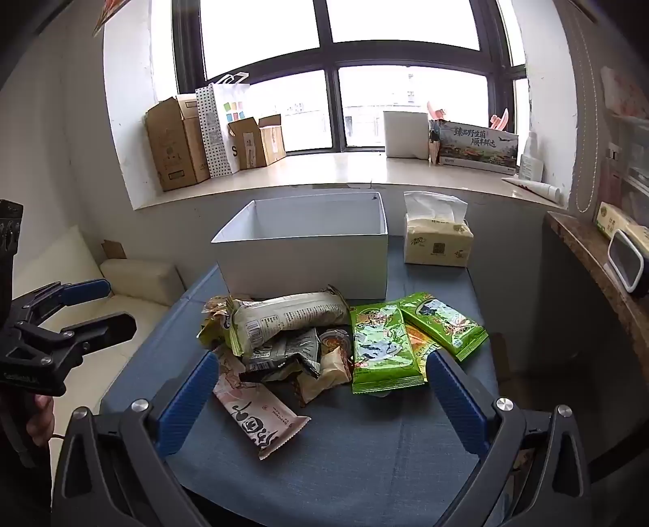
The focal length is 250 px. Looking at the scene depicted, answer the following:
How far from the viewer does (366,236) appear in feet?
1.139

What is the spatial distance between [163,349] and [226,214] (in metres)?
0.455

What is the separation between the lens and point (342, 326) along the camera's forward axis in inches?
14.30

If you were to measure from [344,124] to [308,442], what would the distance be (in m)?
1.125

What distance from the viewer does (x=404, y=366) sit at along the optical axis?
0.841 feet

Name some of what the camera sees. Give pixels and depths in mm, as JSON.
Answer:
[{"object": "printed carton", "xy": [479, 144], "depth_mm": 616}, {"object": "tissue pack", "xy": [438, 239], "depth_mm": 432}, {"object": "pink packet", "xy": [260, 414], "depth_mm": 246}, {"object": "blue cloth table", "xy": [365, 458], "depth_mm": 212}, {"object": "white open box", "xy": [308, 247], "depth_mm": 370}]

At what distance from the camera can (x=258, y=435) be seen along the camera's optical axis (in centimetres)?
22.3

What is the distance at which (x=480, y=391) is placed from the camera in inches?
2.79

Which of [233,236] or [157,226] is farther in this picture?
[157,226]

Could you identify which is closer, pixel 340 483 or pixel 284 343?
pixel 340 483

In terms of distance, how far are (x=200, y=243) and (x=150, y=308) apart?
0.416 meters

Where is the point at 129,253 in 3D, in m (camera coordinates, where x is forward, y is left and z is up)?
(0.965, 0.941, 0.135)

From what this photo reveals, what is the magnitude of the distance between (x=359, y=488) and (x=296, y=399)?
0.443 ft

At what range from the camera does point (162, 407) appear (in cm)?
6.4

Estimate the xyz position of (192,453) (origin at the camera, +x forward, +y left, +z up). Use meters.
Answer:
(0.220, 0.156, -0.211)

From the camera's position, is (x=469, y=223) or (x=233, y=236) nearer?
(x=233, y=236)

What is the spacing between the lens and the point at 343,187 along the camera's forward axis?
56.1cm

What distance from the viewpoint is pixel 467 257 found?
43.4cm
